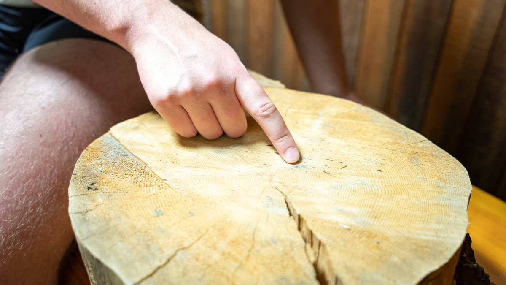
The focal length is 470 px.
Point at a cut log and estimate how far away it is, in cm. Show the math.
Location: (272, 203)
Opposite edges: (71, 206), (466, 200)
Span in the image = √((466 − 71)² + (206 − 200)²) = 395 px
Physical span ≈ 41.0 cm
Depth = focal length × physical span / span in the image = 470 × 41.0 / 395 = 48.8 cm
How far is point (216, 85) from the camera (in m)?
0.553
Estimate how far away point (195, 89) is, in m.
0.552
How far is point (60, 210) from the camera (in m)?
0.639
